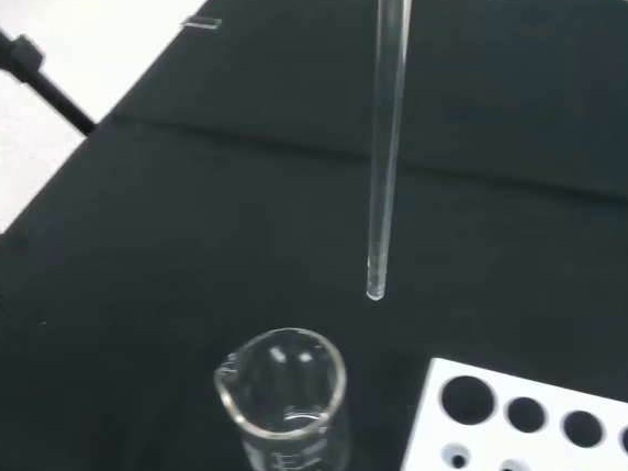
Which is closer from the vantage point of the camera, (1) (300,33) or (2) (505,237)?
(2) (505,237)

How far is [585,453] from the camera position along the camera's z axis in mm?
345

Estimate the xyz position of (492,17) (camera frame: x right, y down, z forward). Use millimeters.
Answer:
(205, -251, 774)

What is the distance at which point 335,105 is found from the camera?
27.38 inches

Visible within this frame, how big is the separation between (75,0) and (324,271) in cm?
196.5

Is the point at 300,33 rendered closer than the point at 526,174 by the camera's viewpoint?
No

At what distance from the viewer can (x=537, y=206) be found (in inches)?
22.61

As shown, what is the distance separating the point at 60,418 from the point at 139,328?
0.283 ft

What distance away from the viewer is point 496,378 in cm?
37.9

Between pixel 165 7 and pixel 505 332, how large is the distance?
1.860 metres

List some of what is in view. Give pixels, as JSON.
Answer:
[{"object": "glass beaker", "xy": [286, 406]}]

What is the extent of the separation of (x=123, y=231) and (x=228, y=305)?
0.138 metres

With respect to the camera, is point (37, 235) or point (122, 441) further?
point (37, 235)

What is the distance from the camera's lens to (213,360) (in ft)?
1.662

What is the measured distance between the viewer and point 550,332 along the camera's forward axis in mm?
494

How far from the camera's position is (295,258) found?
0.565 meters

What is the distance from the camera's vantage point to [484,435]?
35.7cm

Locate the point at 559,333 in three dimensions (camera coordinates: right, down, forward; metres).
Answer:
(0.179, 0.071, 0.492)
